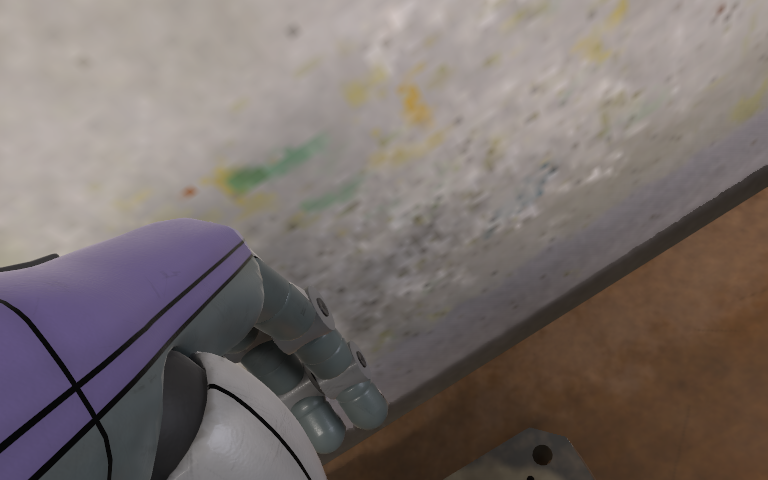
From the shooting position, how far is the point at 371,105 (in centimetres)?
22.1

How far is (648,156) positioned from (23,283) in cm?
30.6

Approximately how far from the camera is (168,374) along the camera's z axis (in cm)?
8.4

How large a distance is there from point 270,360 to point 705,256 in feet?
0.758

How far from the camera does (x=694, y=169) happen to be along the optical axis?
13.33 inches

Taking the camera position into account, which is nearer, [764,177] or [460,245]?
[460,245]

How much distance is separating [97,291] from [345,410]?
0.126 m

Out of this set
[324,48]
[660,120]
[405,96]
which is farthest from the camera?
[660,120]

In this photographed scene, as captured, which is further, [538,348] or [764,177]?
[764,177]

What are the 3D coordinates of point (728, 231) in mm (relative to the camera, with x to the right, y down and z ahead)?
(176, -4, 301)

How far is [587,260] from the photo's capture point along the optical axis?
1.195 ft

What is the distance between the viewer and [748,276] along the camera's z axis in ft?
0.939

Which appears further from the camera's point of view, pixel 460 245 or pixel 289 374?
pixel 460 245

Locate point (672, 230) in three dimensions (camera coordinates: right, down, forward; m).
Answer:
(0.186, -0.006, 0.380)

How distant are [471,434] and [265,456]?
0.238m

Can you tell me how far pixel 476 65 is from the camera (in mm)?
226

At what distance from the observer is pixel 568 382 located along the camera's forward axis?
11.72 inches

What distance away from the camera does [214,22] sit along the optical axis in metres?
0.177

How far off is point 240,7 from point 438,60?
0.076 m

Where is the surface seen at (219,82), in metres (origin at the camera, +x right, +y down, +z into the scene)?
(-0.054, -0.051, 0.191)

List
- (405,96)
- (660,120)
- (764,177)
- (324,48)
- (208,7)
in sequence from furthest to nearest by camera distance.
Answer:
1. (764,177)
2. (660,120)
3. (405,96)
4. (324,48)
5. (208,7)

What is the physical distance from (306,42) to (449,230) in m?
0.129

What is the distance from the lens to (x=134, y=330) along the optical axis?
3.10 inches
